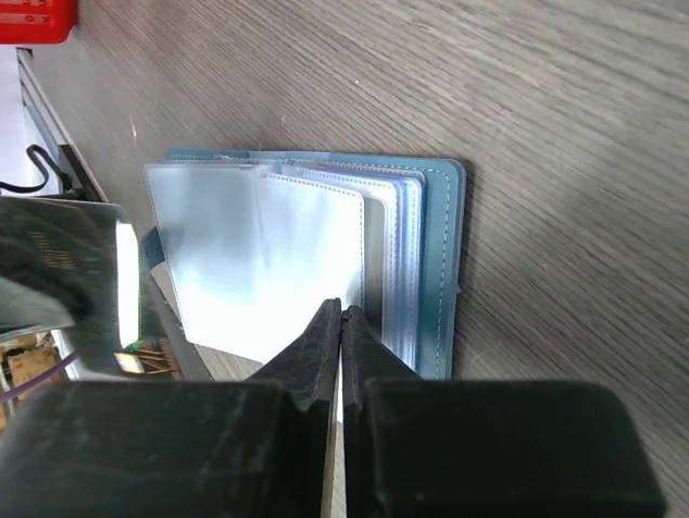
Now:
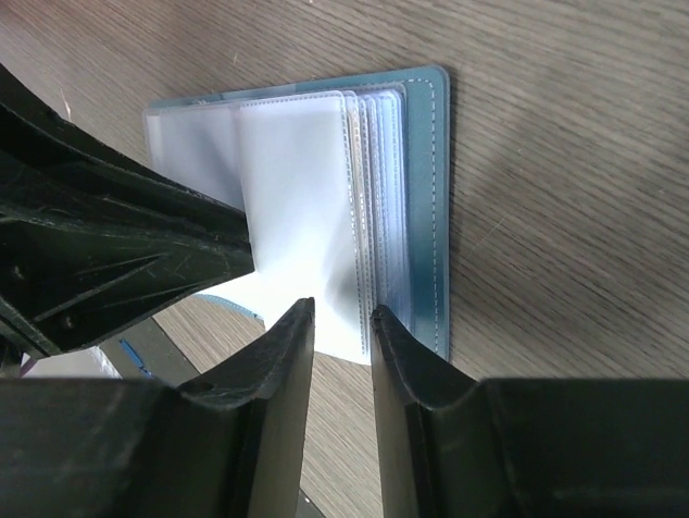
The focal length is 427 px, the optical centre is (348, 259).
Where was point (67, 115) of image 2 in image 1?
[133, 138]
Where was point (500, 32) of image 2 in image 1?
[535, 147]
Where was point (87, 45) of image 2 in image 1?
[156, 80]
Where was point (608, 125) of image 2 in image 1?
[636, 261]
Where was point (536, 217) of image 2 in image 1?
[555, 333]
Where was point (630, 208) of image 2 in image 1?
[653, 348]
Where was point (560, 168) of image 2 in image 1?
[584, 291]
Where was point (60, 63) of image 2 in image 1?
[132, 91]
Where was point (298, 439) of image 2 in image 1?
on the gripper
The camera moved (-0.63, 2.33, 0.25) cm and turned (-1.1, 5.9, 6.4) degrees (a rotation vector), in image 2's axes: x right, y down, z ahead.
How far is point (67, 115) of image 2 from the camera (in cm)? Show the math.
In image 1: (133, 138)
Lens distortion: small
With the camera's turn undone = (133, 138) rotated by (1.1, -5.9, -6.4) degrees = (60, 150)
Parallax in y = 150 - 115 = 35 px
Pixels from centre = 150 - 259 = -109 px
Depth = (focal length * move down - pixels from centre * move ahead) / parallax = (427 * 2.33 - (-109) * 0.25) / 35 = (994.91 - (-27.25)) / 35 = 1022.16 / 35 = 29.2 cm
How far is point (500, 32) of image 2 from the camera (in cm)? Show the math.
In image 1: (535, 147)
Lens distortion: small
With the camera's turn undone = (535, 147) rotated by (1.1, -5.9, -6.4) degrees = (472, 125)
Parallax in y = 125 - 32 = 93 px
Pixels from centre = 125 - 259 = -134 px
Depth = (focal length * move down - pixels from centre * move ahead) / parallax = (427 * 2.33 - (-134) * 0.25) / 93 = (994.91 - (-33.5)) / 93 = 1028.41 / 93 = 11.1 cm
